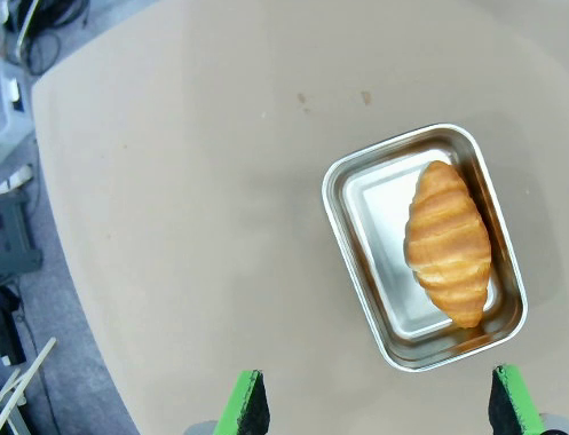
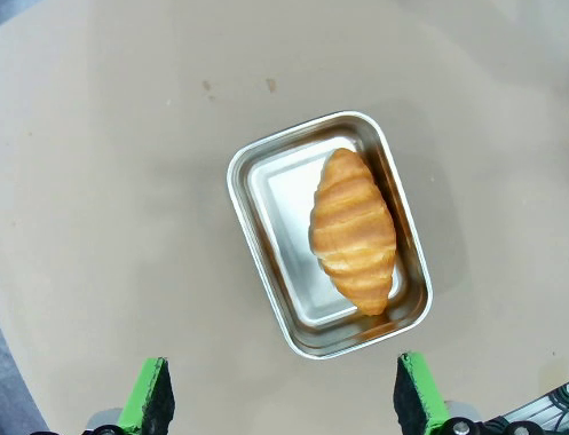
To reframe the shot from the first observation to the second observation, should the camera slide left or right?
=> Right
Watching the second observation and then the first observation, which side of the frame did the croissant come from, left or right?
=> Left
